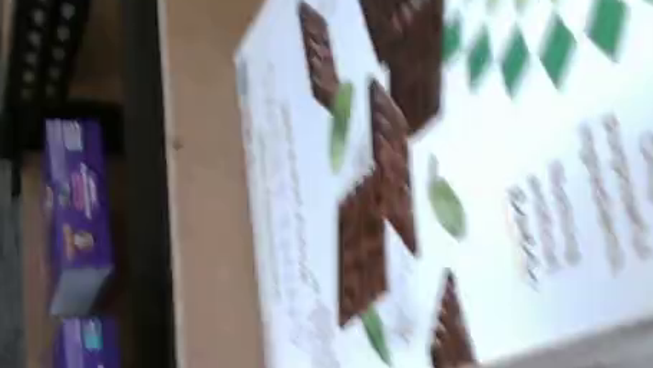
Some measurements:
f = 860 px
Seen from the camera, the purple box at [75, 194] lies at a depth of 76.1 centimeters.
